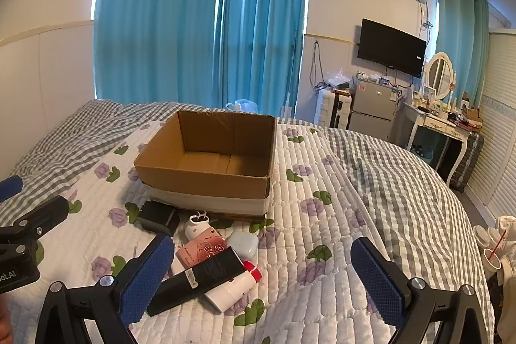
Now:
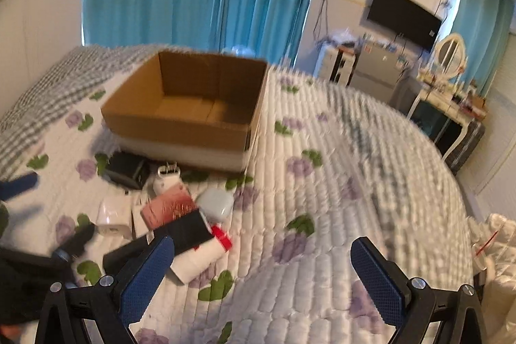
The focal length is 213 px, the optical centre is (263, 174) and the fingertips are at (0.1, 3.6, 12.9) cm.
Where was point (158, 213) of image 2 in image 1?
[194, 253]
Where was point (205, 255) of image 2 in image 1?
[239, 287]
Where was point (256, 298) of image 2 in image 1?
[289, 313]
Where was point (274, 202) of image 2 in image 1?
[294, 239]
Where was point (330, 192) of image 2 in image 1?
[341, 224]
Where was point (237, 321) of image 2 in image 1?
[274, 334]
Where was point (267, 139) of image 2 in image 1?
[282, 186]
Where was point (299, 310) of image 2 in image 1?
[327, 314]
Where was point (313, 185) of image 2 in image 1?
[326, 220]
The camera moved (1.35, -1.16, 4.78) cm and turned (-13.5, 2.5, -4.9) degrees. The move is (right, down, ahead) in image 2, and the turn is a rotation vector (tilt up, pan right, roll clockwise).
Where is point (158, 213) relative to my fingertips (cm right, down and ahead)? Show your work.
Match in image 1: (194, 253)
Lens distortion: too large to triangulate
Depth ~ 23.3 cm
Right of the camera ~ -12.6 cm
Down from the camera ~ 4.7 cm
From the fingertips = (right, down, depth) - fingertips = (-12.6, 4.7, 23.3) - (0.1, 3.6, 12.9) = (-12.7, 1.1, 10.4) cm
Is that point where the fingertips would close? no
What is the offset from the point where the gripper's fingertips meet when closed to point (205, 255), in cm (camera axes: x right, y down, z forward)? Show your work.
Match in image 1: (239, 287)
Lens distortion: too large to triangulate
Depth ~ 21.4 cm
Right of the camera ~ -6.2 cm
Down from the camera ~ 8.8 cm
From the fingertips = (right, down, depth) - fingertips = (-6.2, 8.8, 21.4) - (0.1, 3.6, 12.9) = (-6.3, 5.2, 8.5) cm
Is that point where the fingertips would close? no
